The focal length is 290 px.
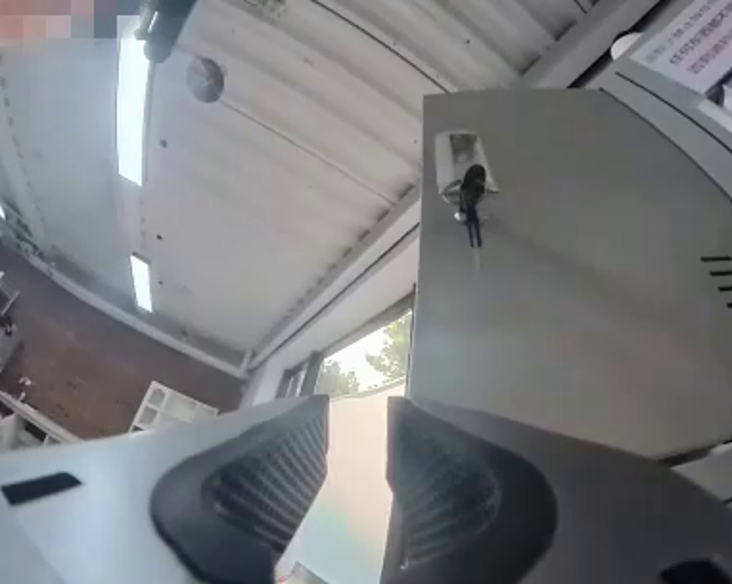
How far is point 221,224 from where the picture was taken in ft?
7.057

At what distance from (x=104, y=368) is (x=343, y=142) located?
4.238 metres

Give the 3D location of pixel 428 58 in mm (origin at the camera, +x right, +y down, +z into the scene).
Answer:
(292, -1057, 1060)

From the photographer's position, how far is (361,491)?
1.548 meters

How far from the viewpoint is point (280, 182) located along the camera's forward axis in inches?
68.74

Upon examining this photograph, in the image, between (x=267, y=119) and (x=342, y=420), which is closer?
(x=267, y=119)

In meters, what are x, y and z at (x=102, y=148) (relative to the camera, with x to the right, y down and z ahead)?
(-2.118, -1.098, 1.643)

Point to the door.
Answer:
[612,297]

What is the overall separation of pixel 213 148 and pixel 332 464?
91.02 inches

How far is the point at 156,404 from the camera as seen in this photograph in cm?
330.5

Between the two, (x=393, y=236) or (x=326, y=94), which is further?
(x=393, y=236)

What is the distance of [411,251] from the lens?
5.454 feet

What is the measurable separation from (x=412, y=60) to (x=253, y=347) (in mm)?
4020

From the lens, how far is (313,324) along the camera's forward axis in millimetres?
2598

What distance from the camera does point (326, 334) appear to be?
266.9 cm

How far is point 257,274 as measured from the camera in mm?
2618

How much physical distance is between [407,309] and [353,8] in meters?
1.719

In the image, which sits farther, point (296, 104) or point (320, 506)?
point (320, 506)
